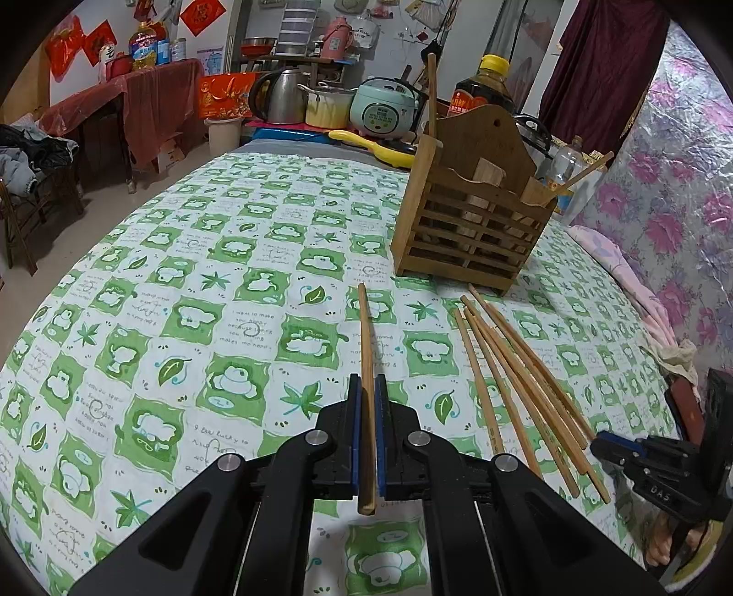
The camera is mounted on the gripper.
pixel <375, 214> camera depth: 38 centimetres
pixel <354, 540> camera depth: 11 centimetres
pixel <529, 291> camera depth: 34 centimetres
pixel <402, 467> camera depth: 7 centimetres
